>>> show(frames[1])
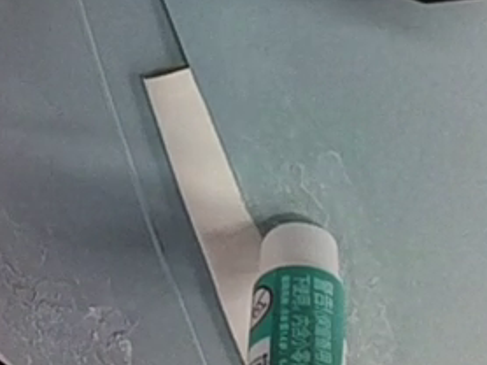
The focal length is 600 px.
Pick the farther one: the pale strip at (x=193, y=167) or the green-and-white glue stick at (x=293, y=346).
pale strip
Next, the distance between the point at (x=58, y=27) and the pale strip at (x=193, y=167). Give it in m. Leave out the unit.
0.043
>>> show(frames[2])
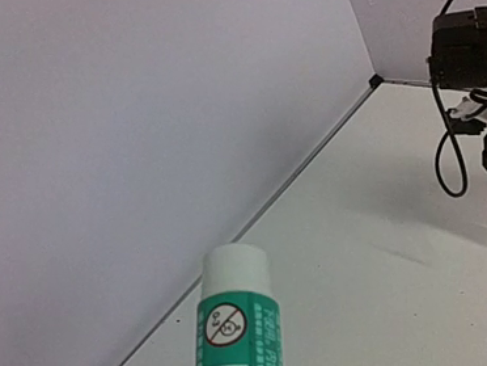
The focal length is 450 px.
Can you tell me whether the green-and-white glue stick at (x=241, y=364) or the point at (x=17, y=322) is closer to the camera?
green-and-white glue stick at (x=241, y=364)
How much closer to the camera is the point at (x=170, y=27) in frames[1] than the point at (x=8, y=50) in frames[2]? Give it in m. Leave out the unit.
0.341
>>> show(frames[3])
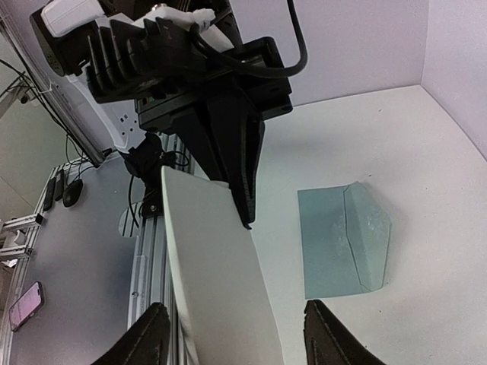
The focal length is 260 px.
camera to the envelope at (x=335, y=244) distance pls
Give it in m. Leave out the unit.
0.428
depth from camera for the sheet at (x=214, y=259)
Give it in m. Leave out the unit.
0.119
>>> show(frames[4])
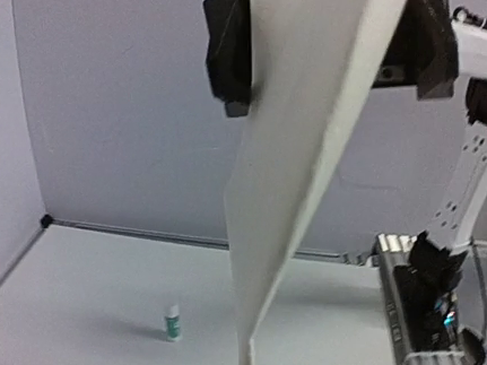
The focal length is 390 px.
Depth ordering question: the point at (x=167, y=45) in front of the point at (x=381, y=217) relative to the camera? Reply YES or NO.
YES
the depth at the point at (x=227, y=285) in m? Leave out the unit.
0.666
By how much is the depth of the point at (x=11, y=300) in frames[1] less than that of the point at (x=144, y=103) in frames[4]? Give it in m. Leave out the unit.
0.518
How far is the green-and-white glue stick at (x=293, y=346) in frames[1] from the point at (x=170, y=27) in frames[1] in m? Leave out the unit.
0.068
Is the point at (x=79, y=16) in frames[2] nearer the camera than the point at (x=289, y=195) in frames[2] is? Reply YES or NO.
YES
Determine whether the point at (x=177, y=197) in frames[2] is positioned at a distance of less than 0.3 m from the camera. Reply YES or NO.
NO
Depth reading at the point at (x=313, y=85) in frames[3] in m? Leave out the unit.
0.654
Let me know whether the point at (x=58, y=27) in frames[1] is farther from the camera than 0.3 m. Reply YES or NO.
NO
